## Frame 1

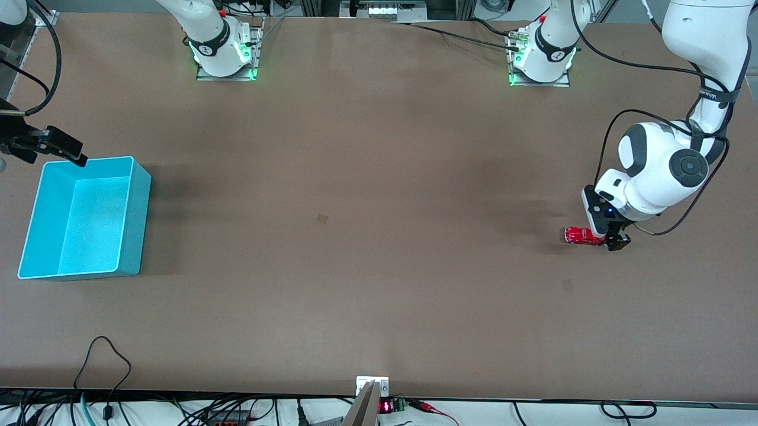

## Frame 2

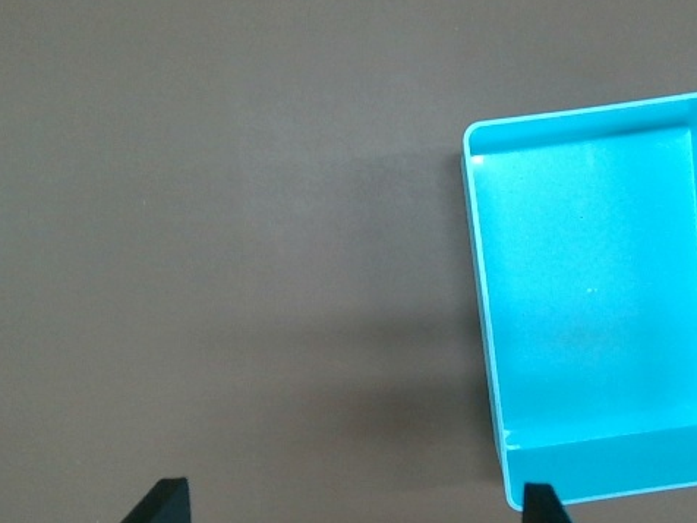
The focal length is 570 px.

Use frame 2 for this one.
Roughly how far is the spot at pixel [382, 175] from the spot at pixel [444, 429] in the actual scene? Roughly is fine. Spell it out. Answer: twenty-six centimetres
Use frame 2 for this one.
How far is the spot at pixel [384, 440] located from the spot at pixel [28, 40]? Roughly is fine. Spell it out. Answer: fifty-one centimetres
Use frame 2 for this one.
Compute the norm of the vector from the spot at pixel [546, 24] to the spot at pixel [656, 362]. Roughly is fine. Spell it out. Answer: thirty-four centimetres
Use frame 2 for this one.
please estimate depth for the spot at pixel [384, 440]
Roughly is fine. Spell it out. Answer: fifty-six centimetres
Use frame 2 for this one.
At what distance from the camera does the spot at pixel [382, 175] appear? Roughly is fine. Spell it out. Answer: fifty-four centimetres
